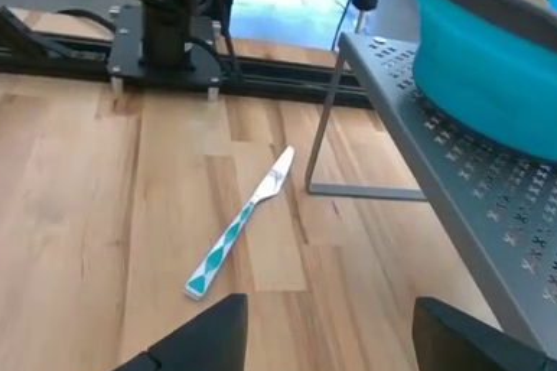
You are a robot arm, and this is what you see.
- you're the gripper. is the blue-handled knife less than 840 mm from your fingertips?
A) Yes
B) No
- A
